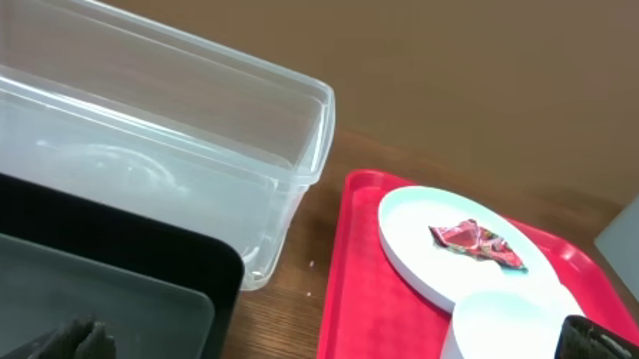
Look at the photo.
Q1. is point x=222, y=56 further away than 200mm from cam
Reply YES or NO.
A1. YES

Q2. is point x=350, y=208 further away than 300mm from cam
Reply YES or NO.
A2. YES

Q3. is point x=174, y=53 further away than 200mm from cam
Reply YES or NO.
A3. YES

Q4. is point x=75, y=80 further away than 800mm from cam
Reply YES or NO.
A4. NO

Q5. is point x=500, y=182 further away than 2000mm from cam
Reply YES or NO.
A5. NO

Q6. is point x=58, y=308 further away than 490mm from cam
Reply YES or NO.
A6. NO

